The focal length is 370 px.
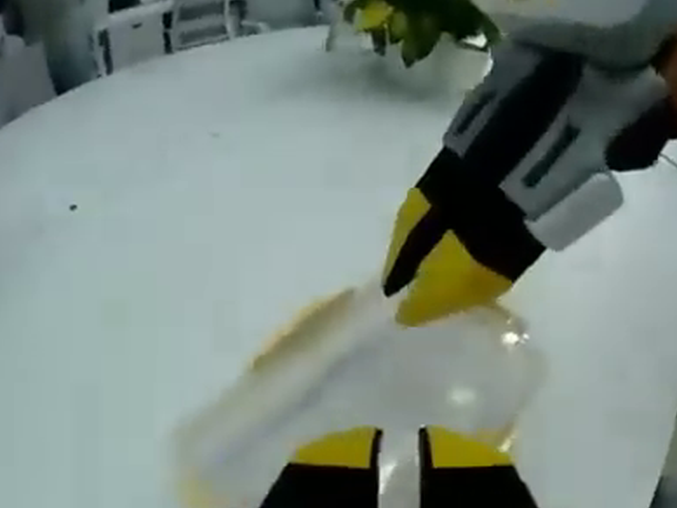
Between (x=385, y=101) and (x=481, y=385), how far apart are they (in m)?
0.485

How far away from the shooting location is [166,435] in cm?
19.6

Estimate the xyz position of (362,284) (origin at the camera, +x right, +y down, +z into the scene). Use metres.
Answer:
(0.019, 0.024, 0.292)

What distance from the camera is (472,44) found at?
52.1 centimetres

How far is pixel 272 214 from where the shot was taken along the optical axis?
349 mm

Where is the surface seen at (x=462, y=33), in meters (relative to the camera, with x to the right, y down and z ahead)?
(0.194, -0.377, 0.515)

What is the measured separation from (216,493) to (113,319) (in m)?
0.160

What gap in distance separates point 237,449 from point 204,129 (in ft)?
1.397

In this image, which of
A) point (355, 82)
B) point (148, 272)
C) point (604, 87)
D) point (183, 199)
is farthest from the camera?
point (355, 82)

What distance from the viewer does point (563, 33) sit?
3.31 inches

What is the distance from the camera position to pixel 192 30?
2420 millimetres

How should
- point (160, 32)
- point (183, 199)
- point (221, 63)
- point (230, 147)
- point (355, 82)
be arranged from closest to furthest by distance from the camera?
point (183, 199)
point (230, 147)
point (355, 82)
point (221, 63)
point (160, 32)

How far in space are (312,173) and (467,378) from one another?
0.271m

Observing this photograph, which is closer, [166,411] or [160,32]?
[166,411]

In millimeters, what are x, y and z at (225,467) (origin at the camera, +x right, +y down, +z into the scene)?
(-73, 125, 186)

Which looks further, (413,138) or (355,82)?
(355,82)

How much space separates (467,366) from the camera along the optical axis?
24.1 cm

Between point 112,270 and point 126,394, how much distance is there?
0.124 m

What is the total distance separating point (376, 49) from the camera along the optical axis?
2.533ft

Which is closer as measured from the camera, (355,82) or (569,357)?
(569,357)

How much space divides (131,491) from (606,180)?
0.280 metres

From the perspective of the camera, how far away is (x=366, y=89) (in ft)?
1.995

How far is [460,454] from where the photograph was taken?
0.090 m
